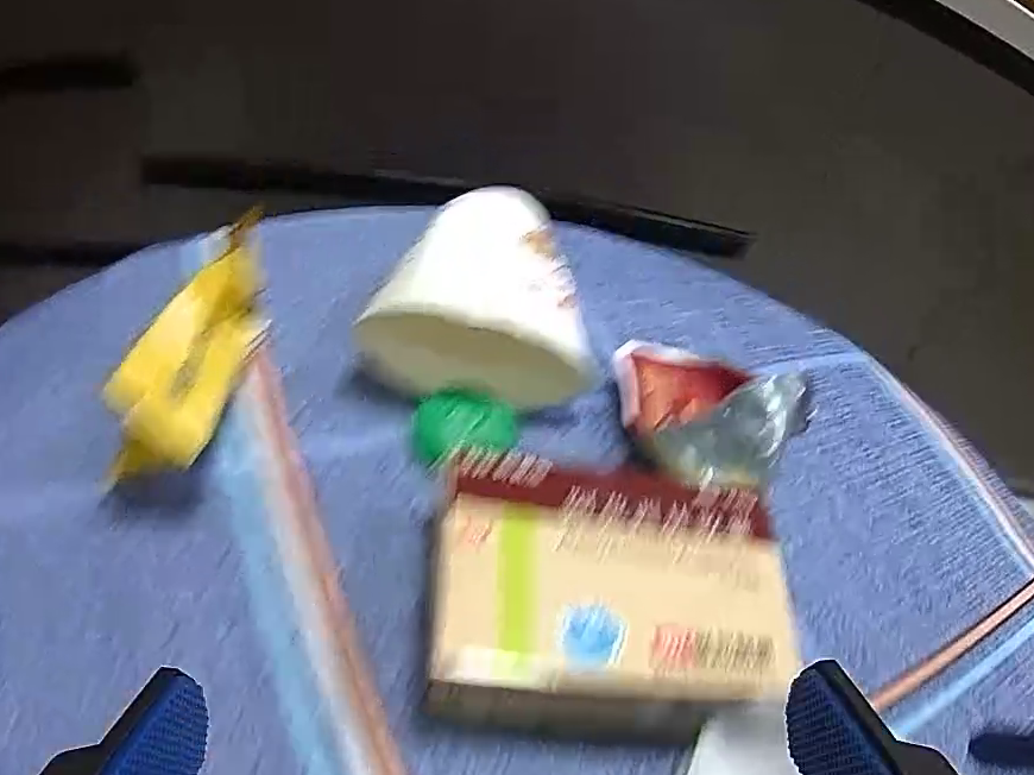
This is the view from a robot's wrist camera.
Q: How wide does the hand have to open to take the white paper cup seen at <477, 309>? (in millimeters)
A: about 91 mm
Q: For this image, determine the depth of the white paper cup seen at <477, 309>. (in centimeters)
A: about 26.1 cm
